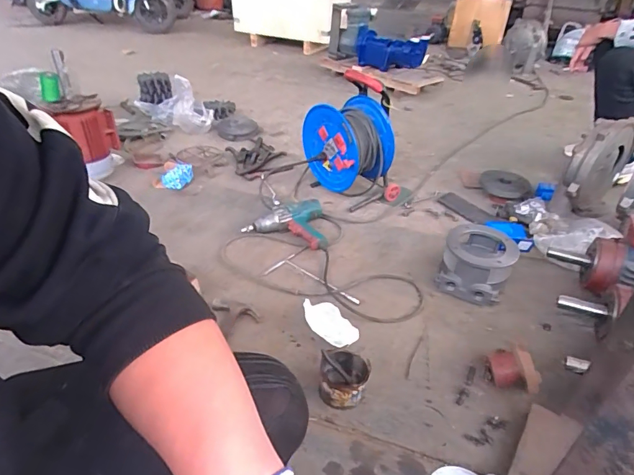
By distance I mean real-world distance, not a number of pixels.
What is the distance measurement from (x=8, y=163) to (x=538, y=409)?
0.97 metres

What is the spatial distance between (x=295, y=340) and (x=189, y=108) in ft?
4.44

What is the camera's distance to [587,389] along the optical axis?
787 mm

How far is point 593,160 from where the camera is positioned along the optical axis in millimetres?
1347

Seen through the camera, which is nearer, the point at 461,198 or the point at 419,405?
the point at 419,405

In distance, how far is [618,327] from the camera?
702 millimetres

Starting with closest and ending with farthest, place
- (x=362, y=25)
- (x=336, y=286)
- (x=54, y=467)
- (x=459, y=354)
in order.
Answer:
(x=54, y=467) → (x=459, y=354) → (x=336, y=286) → (x=362, y=25)

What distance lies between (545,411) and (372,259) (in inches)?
24.26

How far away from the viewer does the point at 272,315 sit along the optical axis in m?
1.08

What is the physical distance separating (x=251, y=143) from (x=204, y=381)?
1.72 meters

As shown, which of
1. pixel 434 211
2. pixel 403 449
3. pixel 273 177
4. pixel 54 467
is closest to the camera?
pixel 54 467

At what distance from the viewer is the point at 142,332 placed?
12.84 inches

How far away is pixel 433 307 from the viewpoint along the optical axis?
1.16 meters

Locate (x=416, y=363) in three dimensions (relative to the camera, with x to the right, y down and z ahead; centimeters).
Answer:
(23.8, 29.9, 98.9)

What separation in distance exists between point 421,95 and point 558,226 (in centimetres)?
141.7

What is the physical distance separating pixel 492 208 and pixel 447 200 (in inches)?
6.60

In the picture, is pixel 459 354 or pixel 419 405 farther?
pixel 459 354

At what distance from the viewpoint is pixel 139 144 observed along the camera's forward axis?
1.89 m

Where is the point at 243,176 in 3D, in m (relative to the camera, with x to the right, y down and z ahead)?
(-0.279, -0.233, 1.646)

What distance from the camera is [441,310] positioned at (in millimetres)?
1143

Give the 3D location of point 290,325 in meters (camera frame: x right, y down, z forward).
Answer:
(-0.066, 0.221, 1.056)

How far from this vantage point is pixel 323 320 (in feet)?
3.38
